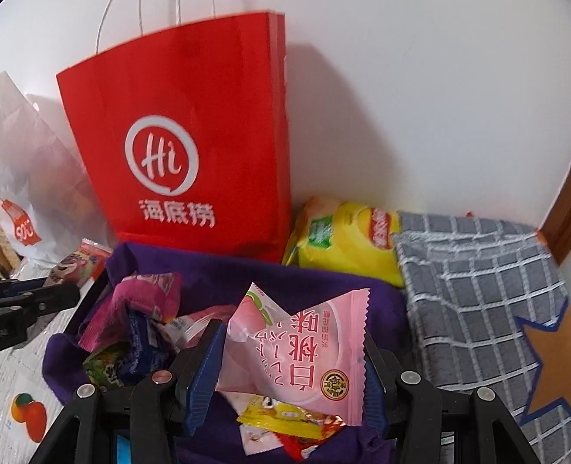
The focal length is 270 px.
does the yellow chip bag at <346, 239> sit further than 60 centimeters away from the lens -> no
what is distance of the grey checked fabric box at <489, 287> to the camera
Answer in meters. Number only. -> 0.246
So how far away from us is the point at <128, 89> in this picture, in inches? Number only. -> 7.1
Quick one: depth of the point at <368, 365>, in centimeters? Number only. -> 8.3
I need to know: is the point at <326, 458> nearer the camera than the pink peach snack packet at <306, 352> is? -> no
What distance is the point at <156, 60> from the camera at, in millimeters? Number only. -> 160
